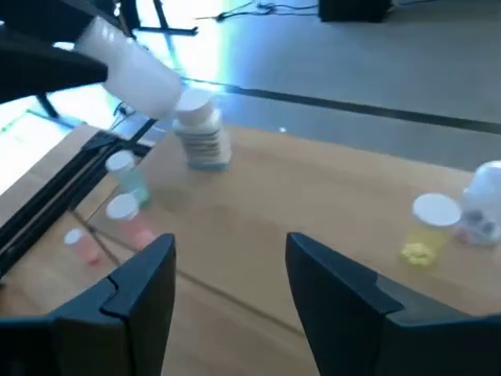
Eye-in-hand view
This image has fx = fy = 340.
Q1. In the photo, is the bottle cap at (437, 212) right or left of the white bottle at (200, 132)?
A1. right

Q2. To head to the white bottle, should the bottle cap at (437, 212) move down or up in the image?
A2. up

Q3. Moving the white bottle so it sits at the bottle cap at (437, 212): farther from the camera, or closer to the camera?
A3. closer

